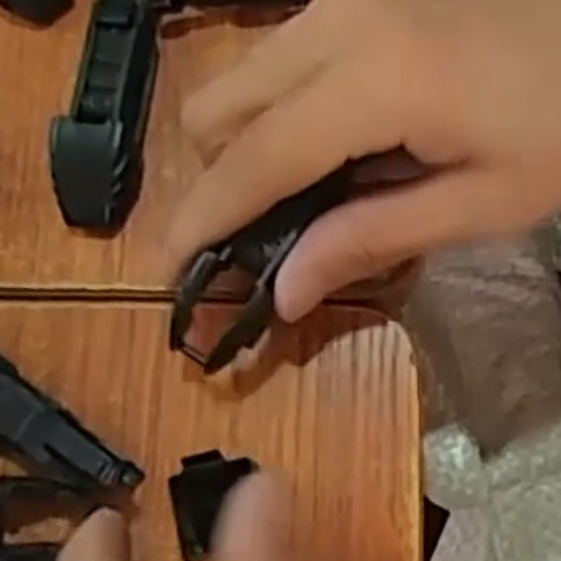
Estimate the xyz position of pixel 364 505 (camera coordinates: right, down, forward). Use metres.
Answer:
(0.020, 0.053, 0.238)

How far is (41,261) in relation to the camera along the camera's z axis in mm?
261

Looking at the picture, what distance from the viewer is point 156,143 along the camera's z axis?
267mm

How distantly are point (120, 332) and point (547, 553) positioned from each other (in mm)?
173

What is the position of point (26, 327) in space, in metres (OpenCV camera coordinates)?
(-0.063, 0.012, 0.259)

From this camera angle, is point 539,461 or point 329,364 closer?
point 329,364

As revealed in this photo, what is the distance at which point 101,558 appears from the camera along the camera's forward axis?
189 mm

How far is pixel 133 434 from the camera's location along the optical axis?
0.250 metres

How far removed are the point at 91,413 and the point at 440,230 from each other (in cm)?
9.8

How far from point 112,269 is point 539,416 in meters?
0.160

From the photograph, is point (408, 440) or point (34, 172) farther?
point (34, 172)

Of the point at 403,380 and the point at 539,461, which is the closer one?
the point at 403,380

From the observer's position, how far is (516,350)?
0.342 metres

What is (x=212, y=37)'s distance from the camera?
0.271 m

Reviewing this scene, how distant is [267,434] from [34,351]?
6.3 cm

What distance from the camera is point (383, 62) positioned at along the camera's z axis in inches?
7.75

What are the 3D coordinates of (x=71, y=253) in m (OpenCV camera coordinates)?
(-0.053, -0.007, 0.261)

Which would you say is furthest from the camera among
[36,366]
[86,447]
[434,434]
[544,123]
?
[434,434]

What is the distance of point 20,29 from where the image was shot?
0.279 metres

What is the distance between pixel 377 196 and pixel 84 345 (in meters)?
0.086

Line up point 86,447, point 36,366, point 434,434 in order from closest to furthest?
point 86,447, point 36,366, point 434,434

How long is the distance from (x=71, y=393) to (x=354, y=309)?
0.073m

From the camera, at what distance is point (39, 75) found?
274 mm
